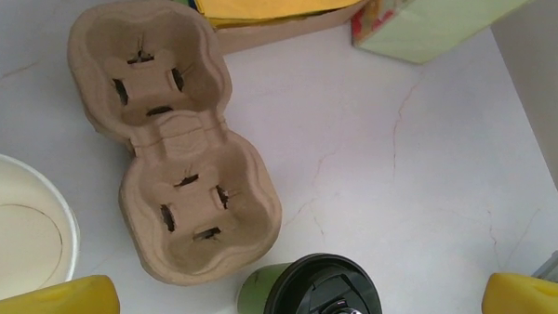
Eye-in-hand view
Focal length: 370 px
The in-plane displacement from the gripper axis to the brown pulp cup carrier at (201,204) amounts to 79 millimetres left and 94 millimetres down.
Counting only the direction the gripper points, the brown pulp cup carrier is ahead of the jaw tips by 185 millimetres.
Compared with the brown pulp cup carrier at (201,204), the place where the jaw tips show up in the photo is lower.
